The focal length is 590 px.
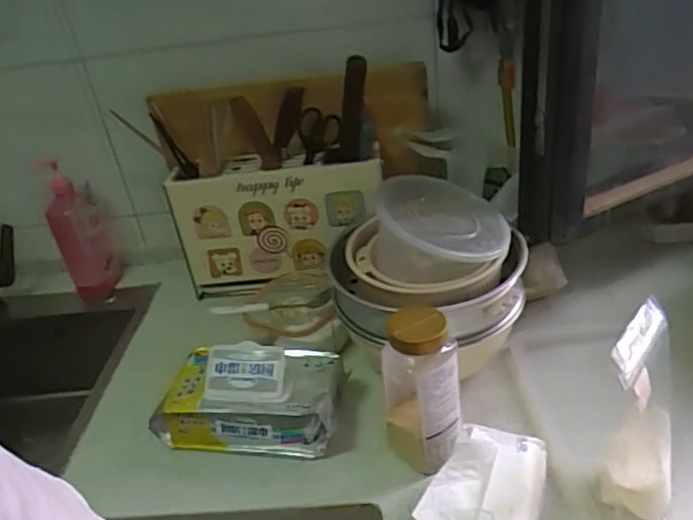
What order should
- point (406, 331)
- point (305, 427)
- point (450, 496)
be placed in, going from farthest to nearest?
point (305, 427) > point (406, 331) > point (450, 496)

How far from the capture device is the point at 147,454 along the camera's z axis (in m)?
0.999

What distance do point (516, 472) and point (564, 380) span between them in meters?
0.288

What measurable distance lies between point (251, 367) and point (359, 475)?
184 mm

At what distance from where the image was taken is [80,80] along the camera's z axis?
985mm

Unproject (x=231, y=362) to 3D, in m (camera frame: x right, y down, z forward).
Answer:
(-0.143, 0.128, 0.734)

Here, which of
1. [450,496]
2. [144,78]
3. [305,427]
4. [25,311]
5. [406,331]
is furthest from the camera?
[25,311]

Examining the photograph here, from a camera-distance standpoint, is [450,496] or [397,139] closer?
[450,496]

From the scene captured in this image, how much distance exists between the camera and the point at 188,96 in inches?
34.37

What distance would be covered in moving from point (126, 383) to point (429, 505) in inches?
25.14

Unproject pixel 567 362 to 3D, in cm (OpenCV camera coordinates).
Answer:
(31.6, 14.6, 84.4)

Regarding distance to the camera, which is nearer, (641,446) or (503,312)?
(641,446)

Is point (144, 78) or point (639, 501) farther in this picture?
point (144, 78)

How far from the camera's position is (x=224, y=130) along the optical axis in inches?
35.88

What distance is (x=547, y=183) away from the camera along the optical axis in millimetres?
802

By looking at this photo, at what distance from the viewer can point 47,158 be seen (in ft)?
3.305

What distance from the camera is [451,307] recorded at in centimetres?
68.2

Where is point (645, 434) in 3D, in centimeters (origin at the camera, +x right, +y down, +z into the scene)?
(30.4, 17.8, 60.2)

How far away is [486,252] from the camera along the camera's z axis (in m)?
0.702

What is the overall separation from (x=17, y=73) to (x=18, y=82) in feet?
0.051

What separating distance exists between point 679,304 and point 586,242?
18.5 cm

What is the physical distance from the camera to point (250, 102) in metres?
0.874

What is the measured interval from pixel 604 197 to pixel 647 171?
103 mm
